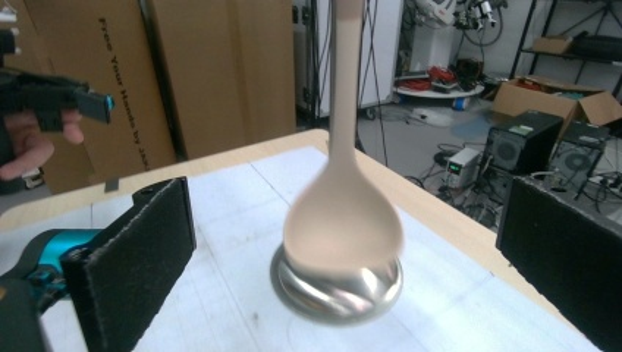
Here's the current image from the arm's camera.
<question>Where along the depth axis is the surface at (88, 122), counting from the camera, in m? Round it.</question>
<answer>Approx. 1.22 metres.</answer>
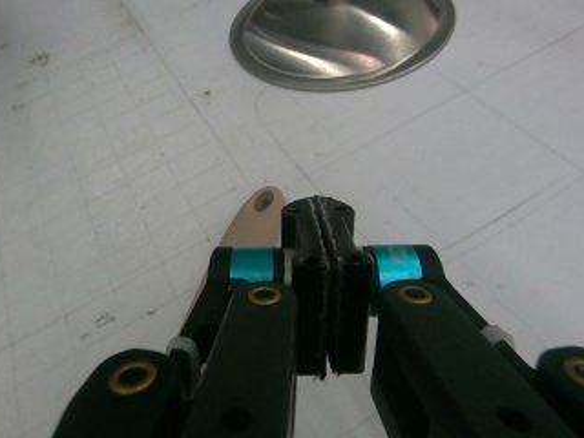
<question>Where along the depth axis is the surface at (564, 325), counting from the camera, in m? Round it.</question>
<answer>Approx. 0.14 metres.</answer>
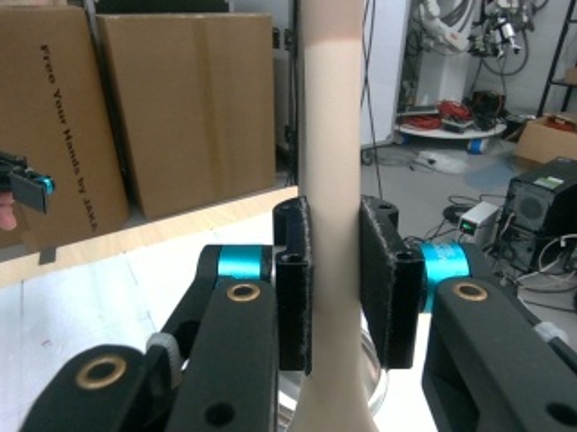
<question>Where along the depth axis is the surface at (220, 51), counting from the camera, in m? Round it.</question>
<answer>Approx. 1.77 metres.</answer>
